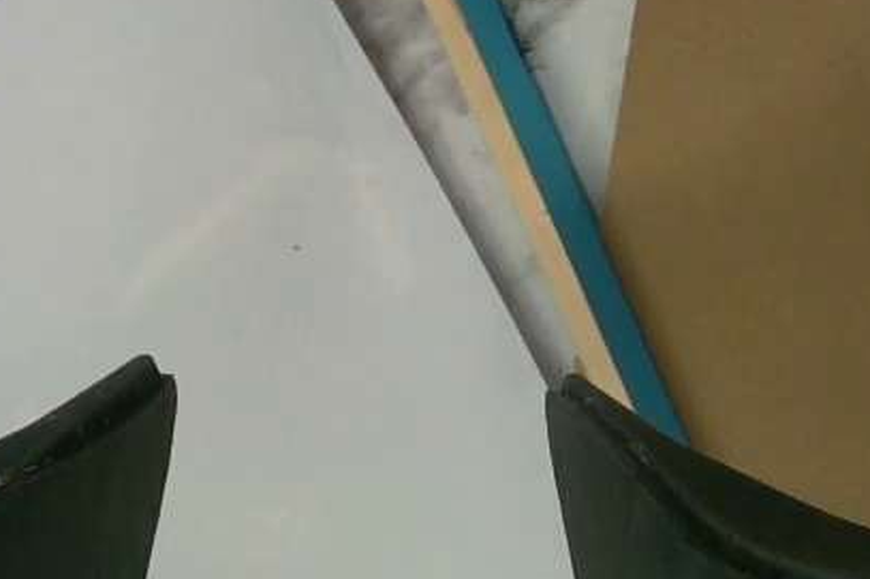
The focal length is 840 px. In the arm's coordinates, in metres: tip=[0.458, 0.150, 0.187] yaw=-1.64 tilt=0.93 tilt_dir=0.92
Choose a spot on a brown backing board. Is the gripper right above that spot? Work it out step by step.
Brown backing board: pixel (836, 201)
Going straight down, the gripper lands at: (791, 194)
Gap right in the image: about 0.013 m
Gap up in the image: about 0.001 m
Image right, in the arm's axes = (cos(yaw), sin(yaw)) = (cos(-1.64), sin(-1.64)) = (-0.069, -0.998)
Image up, in the arm's axes = (-sin(yaw), cos(yaw)) = (0.998, -0.069)
Move = gap right * image right + gap up * image up = 0.013 * (-0.069, -0.998) + 0.001 * (0.998, -0.069) = (0.000, -0.013) m
Goal = tip + move = (0.458, 0.150) + (0.000, -0.013) = (0.458, 0.137) m
Length of the move = sqrt(0.000^2 + (-0.013)^2) = 0.013 m
Lined up (within 0.02 m)? 0.013 < 0.02, so yes
